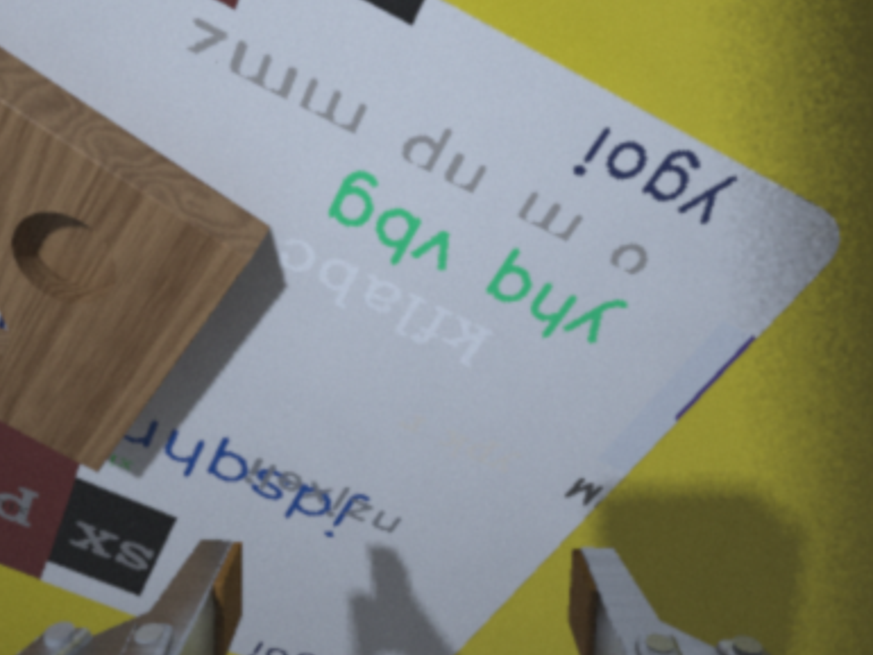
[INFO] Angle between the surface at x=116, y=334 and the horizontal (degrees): 0
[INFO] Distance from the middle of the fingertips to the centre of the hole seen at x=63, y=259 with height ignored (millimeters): 114
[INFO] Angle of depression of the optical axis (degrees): 55
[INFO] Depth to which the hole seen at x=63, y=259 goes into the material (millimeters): 10
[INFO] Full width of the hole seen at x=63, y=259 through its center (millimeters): 31
